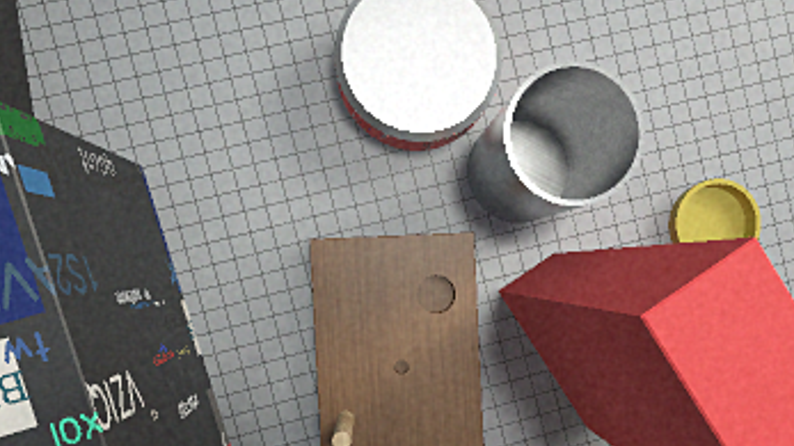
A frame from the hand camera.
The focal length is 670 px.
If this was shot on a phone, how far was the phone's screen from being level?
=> 4 deg
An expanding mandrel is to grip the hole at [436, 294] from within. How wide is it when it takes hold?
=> 21 mm
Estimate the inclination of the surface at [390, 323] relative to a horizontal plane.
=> 0 deg
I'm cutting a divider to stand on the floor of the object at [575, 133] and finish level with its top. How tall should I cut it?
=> 101 mm
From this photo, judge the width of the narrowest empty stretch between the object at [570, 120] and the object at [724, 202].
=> 62 mm
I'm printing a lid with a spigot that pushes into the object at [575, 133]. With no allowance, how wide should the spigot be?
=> 54 mm
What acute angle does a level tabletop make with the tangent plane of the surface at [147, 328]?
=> 90 deg
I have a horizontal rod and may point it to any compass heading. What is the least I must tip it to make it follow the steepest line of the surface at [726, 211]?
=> 1 deg
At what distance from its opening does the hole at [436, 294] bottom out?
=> 11 mm
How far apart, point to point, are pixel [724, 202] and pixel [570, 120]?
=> 115 mm
